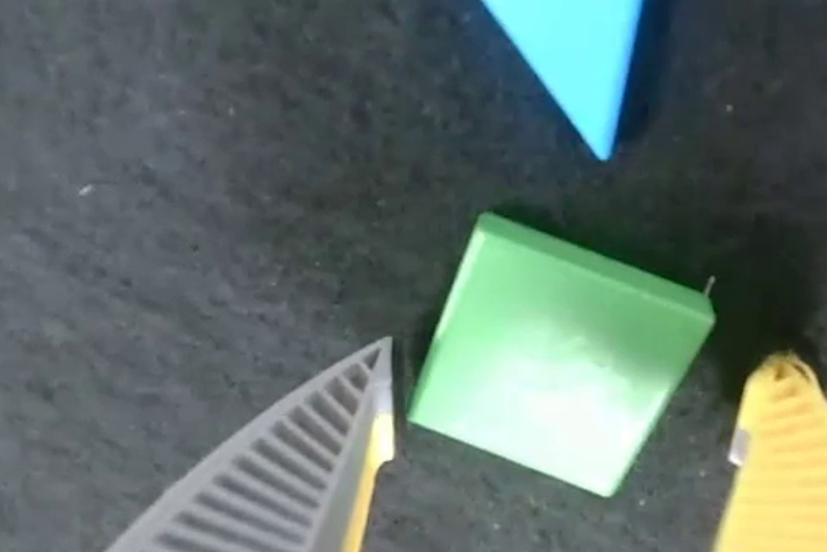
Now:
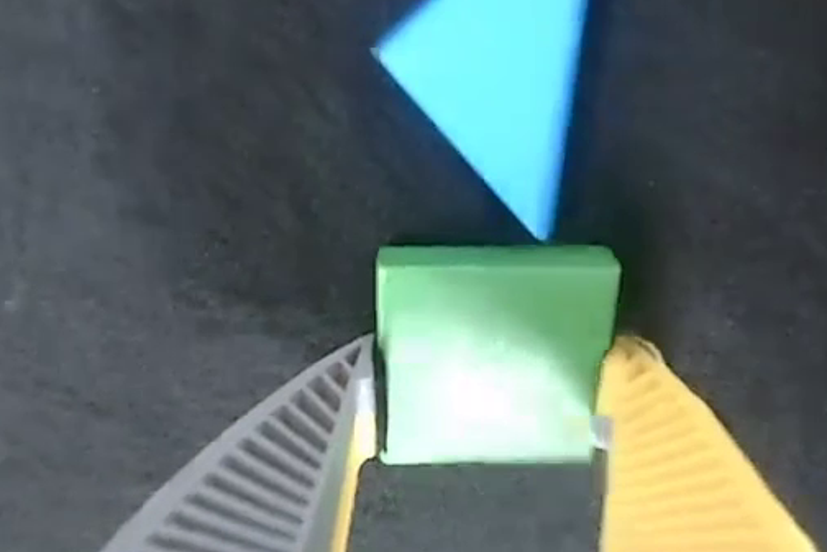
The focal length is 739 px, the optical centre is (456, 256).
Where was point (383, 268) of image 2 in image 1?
moved
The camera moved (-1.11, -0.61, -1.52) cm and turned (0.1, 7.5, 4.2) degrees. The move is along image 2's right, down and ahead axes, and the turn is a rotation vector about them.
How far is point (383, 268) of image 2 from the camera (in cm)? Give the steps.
In image 1: it moved, so can't triangulate
Depth ≈ 11.7 cm
